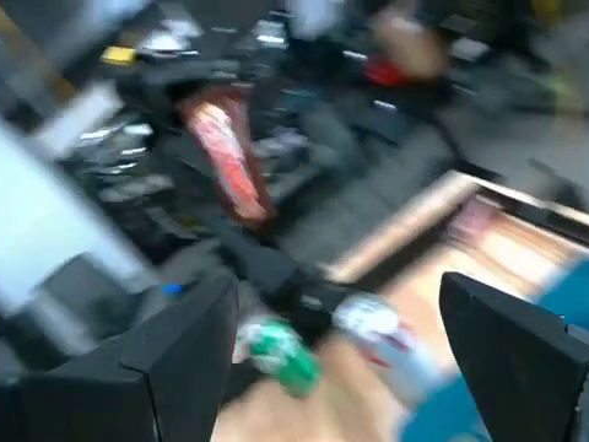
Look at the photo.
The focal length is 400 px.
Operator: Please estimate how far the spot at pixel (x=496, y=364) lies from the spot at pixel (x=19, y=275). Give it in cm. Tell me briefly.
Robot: From the spot at pixel (x=496, y=364) to the spot at pixel (x=19, y=275) it is 381.3 centimeters.
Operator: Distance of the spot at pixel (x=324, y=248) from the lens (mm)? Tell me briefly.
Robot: The camera is separated from the spot at pixel (x=324, y=248) by 3068 millimeters.
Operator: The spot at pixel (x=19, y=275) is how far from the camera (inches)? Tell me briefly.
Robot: The spot at pixel (x=19, y=275) sits 124.7 inches from the camera.
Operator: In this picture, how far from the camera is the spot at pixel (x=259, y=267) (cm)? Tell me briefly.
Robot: The spot at pixel (x=259, y=267) lies at roughly 63.5 centimeters from the camera.
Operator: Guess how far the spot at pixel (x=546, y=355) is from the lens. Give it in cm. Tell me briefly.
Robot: Looking through the camera, the spot at pixel (x=546, y=355) is about 6.4 centimeters away.
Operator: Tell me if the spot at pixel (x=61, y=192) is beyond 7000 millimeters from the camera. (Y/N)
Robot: N
